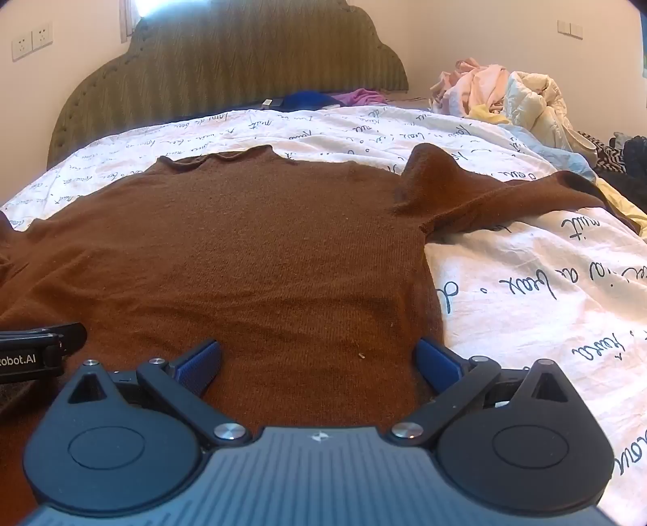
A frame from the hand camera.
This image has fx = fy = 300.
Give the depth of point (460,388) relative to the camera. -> ~71mm.
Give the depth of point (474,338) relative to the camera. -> ~139mm.
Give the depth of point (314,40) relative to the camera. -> ~1178mm.
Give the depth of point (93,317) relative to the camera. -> ~151mm.
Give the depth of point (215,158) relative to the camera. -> ~354mm.
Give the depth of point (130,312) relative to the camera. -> ~154mm.
